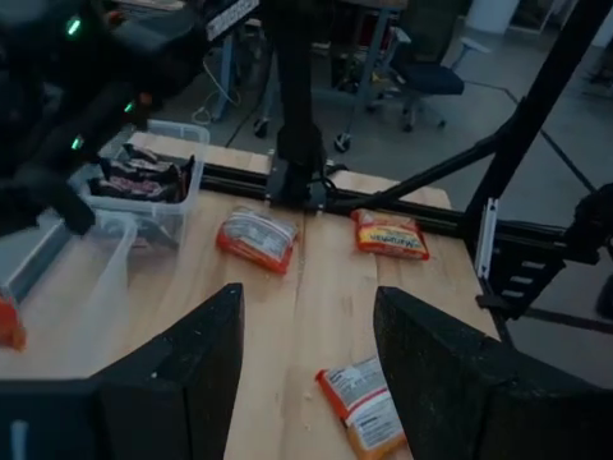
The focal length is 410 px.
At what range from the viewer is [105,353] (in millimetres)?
512

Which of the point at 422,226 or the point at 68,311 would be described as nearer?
the point at 68,311

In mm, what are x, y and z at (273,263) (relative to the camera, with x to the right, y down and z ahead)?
(-54, 55, 676)

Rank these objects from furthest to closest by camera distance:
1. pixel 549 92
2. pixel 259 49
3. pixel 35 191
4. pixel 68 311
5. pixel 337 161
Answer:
1. pixel 259 49
2. pixel 337 161
3. pixel 549 92
4. pixel 68 311
5. pixel 35 191

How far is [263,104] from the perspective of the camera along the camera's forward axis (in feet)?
11.050

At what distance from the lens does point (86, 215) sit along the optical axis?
0.303m

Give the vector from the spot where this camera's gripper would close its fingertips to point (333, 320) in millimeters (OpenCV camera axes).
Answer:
(39, 119, 531)

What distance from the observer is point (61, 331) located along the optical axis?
523mm

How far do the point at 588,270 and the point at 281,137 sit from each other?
250.0cm

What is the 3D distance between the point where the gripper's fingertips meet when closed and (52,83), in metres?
0.314

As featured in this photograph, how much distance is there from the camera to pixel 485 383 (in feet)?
0.203

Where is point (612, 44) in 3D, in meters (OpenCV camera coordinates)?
(3.837, -2.339, 5.468)

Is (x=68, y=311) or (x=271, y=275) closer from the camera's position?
(x=68, y=311)

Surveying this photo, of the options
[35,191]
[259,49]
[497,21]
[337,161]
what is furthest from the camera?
[497,21]

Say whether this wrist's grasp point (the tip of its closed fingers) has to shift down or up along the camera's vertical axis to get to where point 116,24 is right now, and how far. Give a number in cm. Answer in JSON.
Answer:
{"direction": "up", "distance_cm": 19.1}

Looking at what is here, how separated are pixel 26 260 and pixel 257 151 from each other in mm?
2368

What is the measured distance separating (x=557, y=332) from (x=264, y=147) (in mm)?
2031

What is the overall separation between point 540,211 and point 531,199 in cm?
12.2

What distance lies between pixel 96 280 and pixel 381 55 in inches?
135.55

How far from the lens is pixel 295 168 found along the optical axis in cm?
81.7

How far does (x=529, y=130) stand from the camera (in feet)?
2.390

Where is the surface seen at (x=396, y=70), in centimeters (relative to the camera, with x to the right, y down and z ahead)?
(75.8, -135.1, 357.7)

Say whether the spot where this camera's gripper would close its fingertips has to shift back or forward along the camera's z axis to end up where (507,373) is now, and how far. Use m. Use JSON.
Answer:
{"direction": "back", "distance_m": 0.046}

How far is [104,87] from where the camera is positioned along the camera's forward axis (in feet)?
1.117

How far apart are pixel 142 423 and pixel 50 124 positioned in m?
0.343

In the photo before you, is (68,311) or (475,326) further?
(475,326)

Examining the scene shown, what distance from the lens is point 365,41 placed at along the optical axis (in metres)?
3.535
